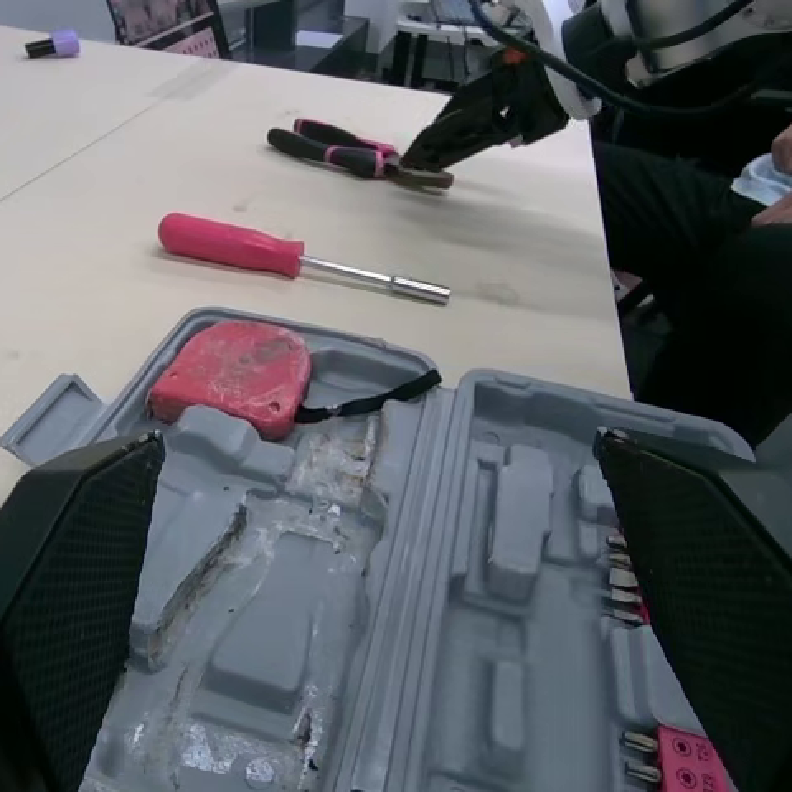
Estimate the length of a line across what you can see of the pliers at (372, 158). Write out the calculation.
Actual size ~ 15.4 cm
Edges: (271, 128), (451, 182)
Apparent size = sqrt((451 - 271)**2 + (182 - 128)**2) = 188 px
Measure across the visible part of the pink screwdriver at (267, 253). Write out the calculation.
Actual size ~ 17.2 cm
Edges: (159, 230), (450, 292)
Apparent size = sqrt((450 - 159)**2 + (292 - 230)**2) = 298 px
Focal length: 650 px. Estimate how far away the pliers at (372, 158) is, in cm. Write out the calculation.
Depth = focal length * actual size / apparent size = 650 * 15.4 / 188 = 53.2 cm
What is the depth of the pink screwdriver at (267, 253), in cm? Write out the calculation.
Depth = focal length * actual size / apparent size = 650 * 17.2 / 298 = 37.5 cm
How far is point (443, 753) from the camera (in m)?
0.173
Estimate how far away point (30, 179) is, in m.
0.449
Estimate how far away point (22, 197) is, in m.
0.428
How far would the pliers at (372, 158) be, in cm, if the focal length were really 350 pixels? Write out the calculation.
Depth = focal length * actual size / apparent size = 350 * 15.4 / 188 = 28.7 cm
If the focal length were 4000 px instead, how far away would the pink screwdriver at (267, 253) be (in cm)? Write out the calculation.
Depth = focal length * actual size / apparent size = 4000 * 17.2 / 298 = 230.9 cm
